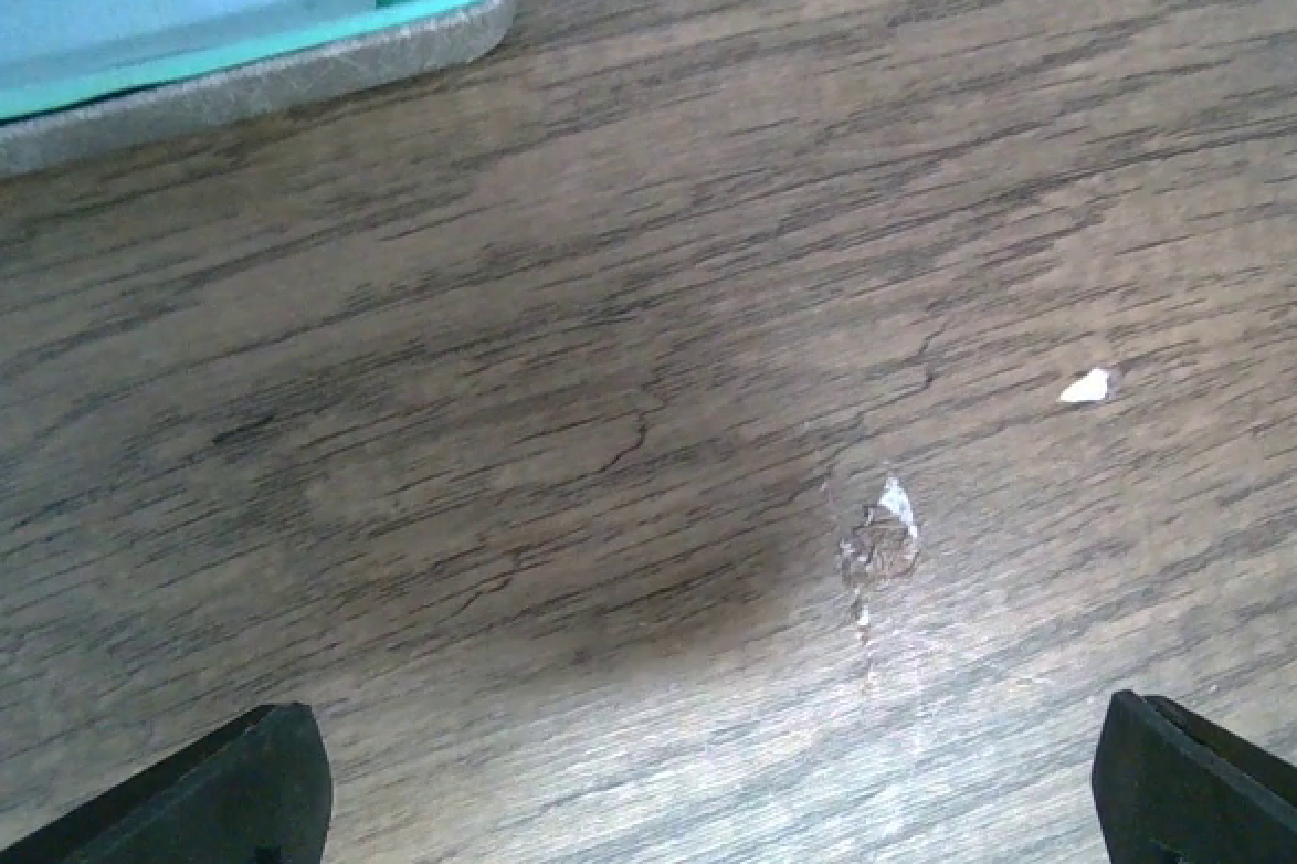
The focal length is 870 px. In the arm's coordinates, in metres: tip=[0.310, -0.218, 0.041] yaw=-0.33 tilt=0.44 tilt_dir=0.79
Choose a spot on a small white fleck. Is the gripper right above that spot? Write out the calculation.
Small white fleck: at (1092, 390)
Spot straight below the gripper: (667, 662)
Gap right in the image: about 0.070 m
Gap up in the image: about 0.040 m
Image right, in the arm's axes = (cos(yaw), sin(yaw)) = (cos(-0.33), sin(-0.33)) = (0.946, -0.324)
Image up, in the arm's axes = (-sin(yaw), cos(yaw)) = (0.324, 0.946)
Move = gap right * image right + gap up * image up = 0.070 * (0.946, -0.324) + 0.040 * (0.324, 0.946) = (0.079, 0.015) m
Goal = tip + move = (0.310, -0.218) + (0.079, 0.015) = (0.389, -0.203) m
Distance to move = sqrt(0.079^2 + 0.015^2) = 0.080 m
Lined up (within 0.02 m)? 0.080 >= 0.02, so no
